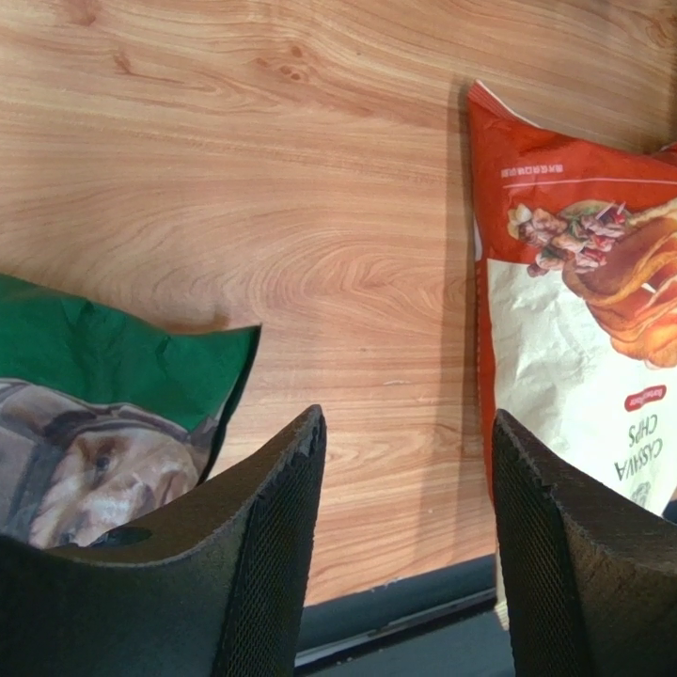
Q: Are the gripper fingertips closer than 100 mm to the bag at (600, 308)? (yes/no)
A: no
